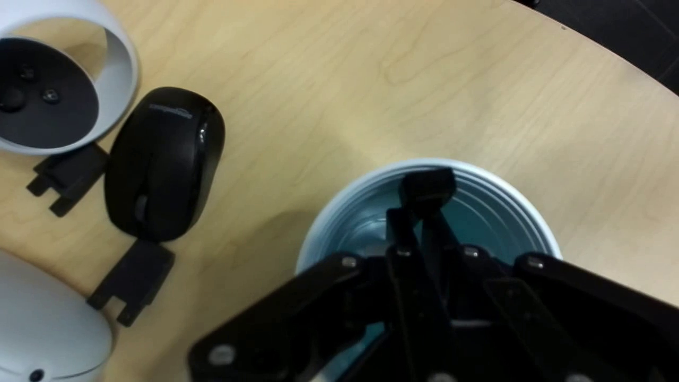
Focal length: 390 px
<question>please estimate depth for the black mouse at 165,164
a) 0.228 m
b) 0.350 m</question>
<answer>a</answer>
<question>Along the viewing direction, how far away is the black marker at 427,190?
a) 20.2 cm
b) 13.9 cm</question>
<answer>b</answer>
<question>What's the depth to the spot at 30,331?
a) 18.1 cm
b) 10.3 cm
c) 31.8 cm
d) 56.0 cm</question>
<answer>a</answer>
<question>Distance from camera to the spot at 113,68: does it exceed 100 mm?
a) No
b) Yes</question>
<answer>b</answer>
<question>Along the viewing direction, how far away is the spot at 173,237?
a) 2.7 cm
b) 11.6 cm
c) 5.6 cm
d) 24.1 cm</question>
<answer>d</answer>
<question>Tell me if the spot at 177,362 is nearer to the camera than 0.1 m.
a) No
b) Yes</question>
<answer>a</answer>
